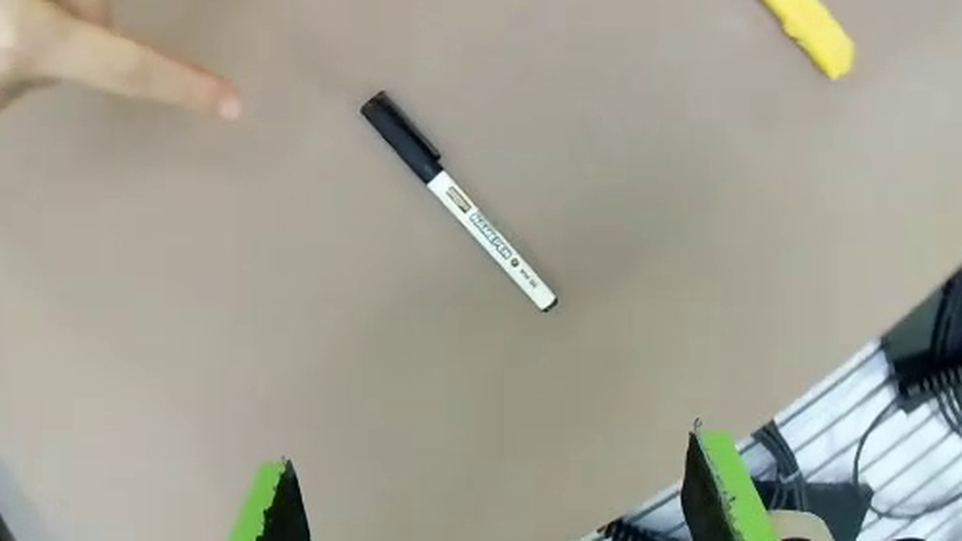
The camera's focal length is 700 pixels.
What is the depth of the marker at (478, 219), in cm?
34.7
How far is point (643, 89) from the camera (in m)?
0.322
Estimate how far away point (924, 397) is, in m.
0.439
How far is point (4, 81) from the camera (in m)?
0.174
